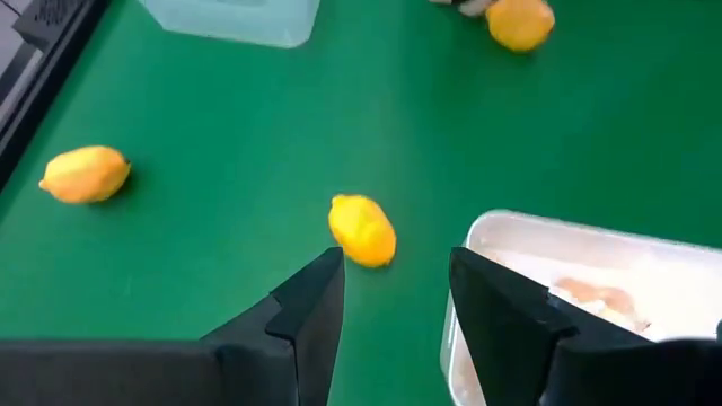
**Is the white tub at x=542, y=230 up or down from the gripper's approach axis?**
down

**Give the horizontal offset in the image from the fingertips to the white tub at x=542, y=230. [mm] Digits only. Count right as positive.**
+121

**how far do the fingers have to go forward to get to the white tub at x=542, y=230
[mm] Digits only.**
151

